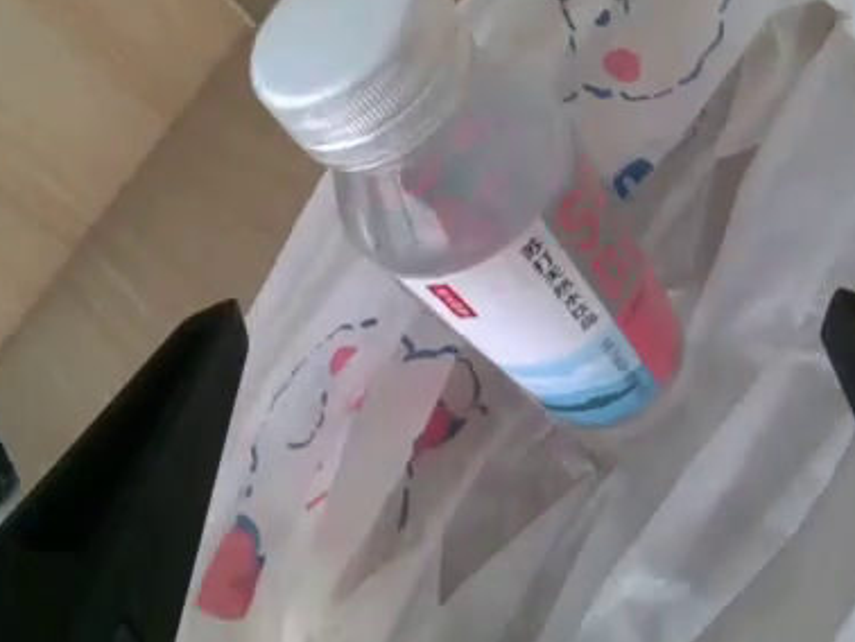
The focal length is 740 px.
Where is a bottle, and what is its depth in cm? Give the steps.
Position in the image: (476, 195)
Edge pixels: (395, 274), (560, 107)
Size in the image = sqrt((560 - 395)^2 + (274 - 107)^2) = 235 px
Real size: about 5.1 cm
Depth = focal length * real size / size in the image = 740 * 5.1 / 235 = 16.1 cm
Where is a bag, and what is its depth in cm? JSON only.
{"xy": [480, 577], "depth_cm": 28.3}
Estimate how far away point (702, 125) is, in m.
0.284
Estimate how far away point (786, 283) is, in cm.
26.9
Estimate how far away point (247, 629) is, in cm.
21.8
